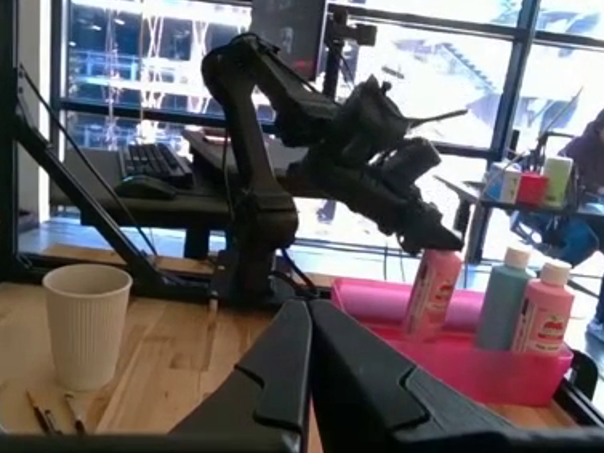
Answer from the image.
camera-to-point (244,239) distance (centimeters) ... 72
measured depth of point (108,380) (centimeters) ... 51
camera proximity point (0,264) vs point (559,303) ... point (559,303)
point (580,386) range from camera (centimeters) ... 64
dist point (559,303) to point (108,380) (centimeters) ... 48
distance point (191,372) to point (244,239) (centimeters) ... 22
